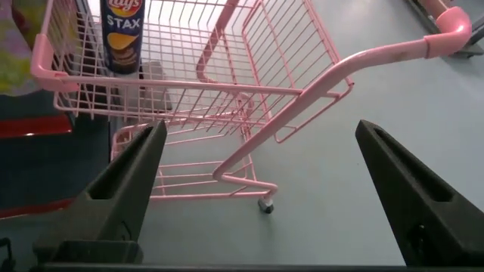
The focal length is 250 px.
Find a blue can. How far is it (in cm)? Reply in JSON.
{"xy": [122, 11], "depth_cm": 37.7}
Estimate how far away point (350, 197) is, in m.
1.272
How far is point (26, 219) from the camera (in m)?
0.819
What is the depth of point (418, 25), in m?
2.322
